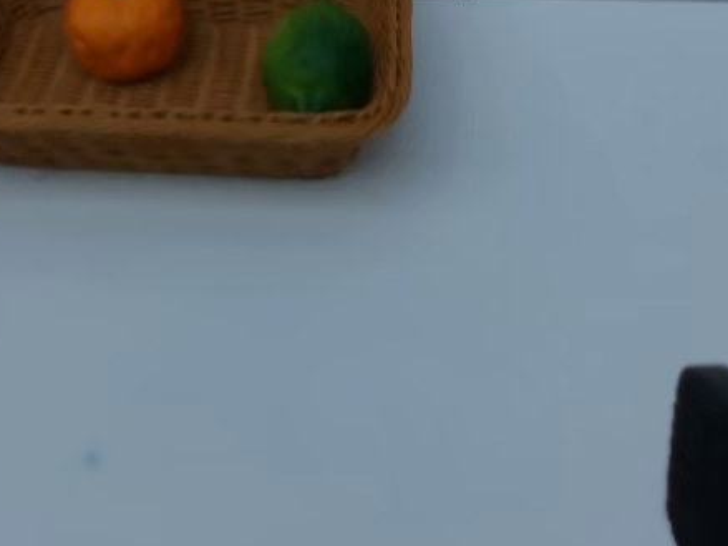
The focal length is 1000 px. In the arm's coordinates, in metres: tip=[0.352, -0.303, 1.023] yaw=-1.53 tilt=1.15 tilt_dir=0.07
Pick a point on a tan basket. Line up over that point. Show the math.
Tan basket: at (151, 140)
Where the gripper would land: below the image
Offset right in the image ≈ -0.084 m
Offset up in the image ≈ 0.325 m
Image right, in the arm's axes = (cos(yaw), sin(yaw)) = (cos(-1.53), sin(-1.53)) = (0.041, -0.999)
Image up, in the arm's axes = (-sin(yaw), cos(yaw)) = (0.999, 0.041)
Move = offset right * image right + offset up * image up = -0.084 * (0.041, -0.999) + 0.325 * (0.999, 0.041) = (0.321, 0.097) m
New position = tip + move = (0.352, -0.303) + (0.321, 0.097) = (0.673, -0.206) m
Length of the move = sqrt(0.321^2 + 0.097^2) = 0.335 m
Lined up to begin with (within 0.02 m)? 0.335 >= 0.02, so no
